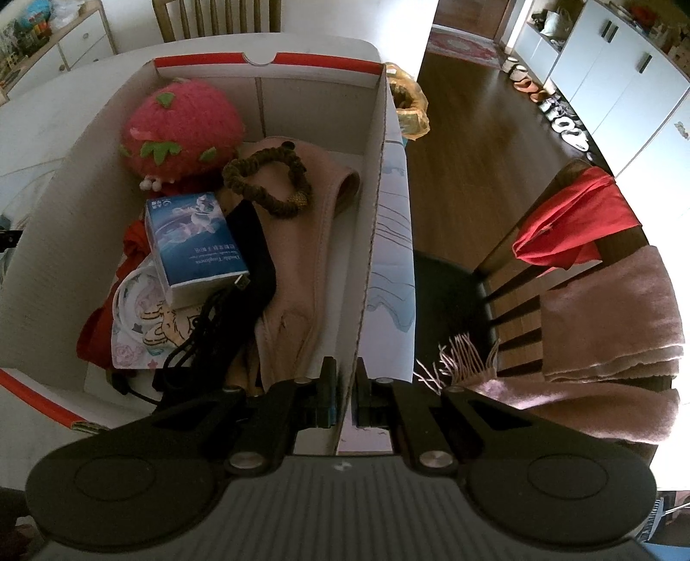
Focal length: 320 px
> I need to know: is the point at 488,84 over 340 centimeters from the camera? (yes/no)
no
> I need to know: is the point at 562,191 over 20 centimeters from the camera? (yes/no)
yes
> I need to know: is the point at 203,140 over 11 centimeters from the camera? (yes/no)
yes
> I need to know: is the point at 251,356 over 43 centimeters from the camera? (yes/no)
no
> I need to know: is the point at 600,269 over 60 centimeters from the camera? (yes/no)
no
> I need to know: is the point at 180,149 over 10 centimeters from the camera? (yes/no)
yes
